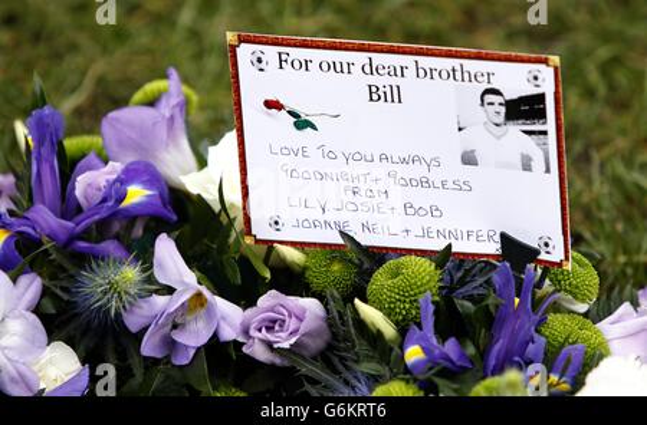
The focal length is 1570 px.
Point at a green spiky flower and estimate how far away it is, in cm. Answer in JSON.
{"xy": [108, 289], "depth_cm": 74.3}
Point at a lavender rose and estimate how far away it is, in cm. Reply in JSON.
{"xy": [283, 328], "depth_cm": 73.5}
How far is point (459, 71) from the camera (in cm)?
77.1
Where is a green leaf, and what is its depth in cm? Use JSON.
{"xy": [242, 241], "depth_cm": 76.6}
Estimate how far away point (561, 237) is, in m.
0.77
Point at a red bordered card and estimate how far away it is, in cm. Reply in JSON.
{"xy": [400, 145], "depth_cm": 77.0}
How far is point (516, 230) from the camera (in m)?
0.77
